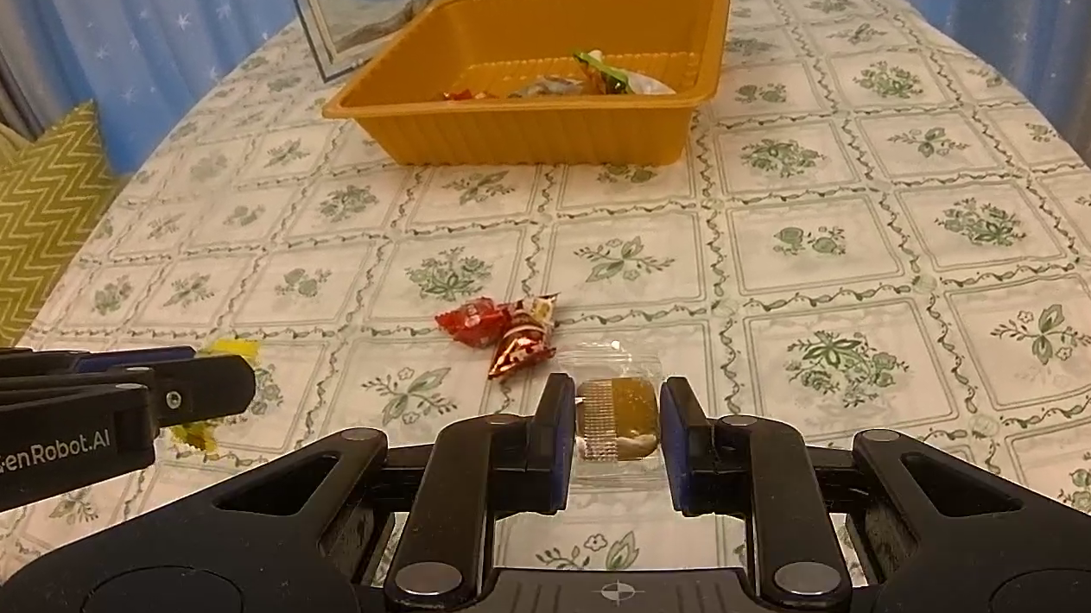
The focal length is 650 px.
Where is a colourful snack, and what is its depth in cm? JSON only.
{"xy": [477, 324], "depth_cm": 30.2}
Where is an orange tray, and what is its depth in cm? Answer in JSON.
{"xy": [659, 28], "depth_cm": 52.6}
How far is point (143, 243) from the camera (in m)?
0.45
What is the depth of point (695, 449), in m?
0.09
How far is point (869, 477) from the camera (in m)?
0.08
